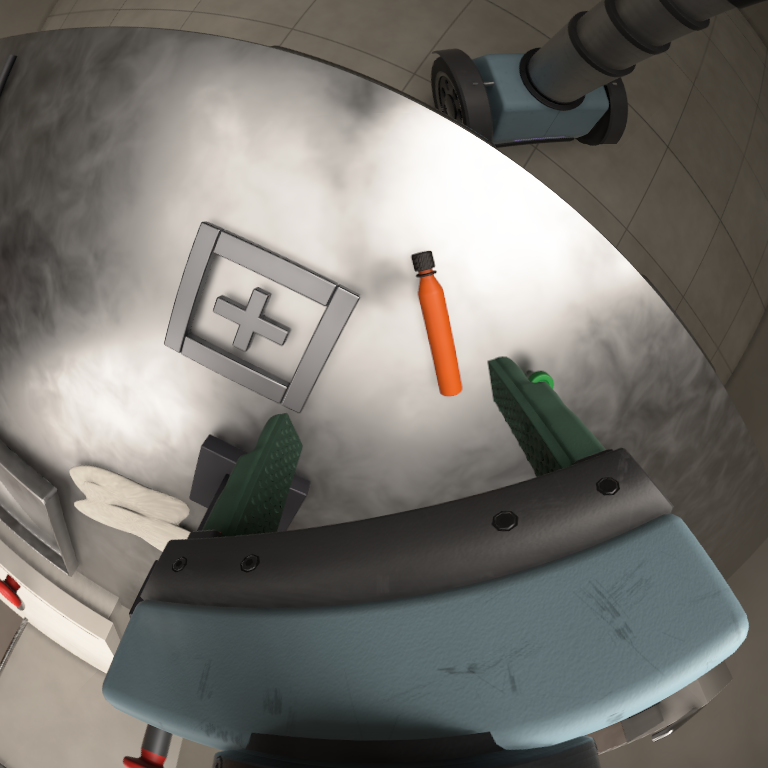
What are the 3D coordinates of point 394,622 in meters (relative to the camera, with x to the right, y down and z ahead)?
(0.002, 0.035, 0.042)

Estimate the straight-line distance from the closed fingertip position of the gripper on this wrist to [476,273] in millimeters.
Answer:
188

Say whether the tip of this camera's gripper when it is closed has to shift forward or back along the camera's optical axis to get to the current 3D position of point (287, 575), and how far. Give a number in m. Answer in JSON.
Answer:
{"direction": "back", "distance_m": 0.096}

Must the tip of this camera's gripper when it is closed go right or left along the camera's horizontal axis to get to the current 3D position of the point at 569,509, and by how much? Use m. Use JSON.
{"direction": "right", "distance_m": 0.030}

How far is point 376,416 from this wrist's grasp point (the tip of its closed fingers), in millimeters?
196

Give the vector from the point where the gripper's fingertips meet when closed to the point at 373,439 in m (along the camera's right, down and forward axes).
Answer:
(-0.014, 0.048, 0.206)

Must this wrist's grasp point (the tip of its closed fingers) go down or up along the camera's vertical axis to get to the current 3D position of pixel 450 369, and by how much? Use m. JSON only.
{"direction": "up", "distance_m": 0.023}

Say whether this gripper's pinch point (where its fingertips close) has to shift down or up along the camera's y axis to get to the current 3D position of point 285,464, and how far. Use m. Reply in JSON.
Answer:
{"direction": "down", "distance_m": 0.024}

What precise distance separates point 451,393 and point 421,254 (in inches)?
4.99

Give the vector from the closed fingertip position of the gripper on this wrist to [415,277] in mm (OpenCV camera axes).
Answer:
(25, -102, 135)

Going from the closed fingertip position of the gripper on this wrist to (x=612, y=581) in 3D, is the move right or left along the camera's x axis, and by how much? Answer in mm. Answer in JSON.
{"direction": "right", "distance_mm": 30}

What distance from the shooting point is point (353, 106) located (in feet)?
0.725

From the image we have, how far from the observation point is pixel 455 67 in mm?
590

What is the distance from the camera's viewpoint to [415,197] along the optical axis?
257 mm

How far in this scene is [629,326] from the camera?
0.995 ft

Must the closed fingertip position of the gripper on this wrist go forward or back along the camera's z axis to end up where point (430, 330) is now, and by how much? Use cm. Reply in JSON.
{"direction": "forward", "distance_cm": 13.6}

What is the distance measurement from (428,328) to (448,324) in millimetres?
17

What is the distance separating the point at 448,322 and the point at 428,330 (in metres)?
0.018

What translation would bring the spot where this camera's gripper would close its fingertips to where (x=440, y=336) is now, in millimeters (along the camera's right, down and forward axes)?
(45, -50, 135)

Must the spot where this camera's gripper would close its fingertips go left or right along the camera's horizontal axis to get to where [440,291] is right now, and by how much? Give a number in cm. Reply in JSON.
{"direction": "right", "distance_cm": 4.4}
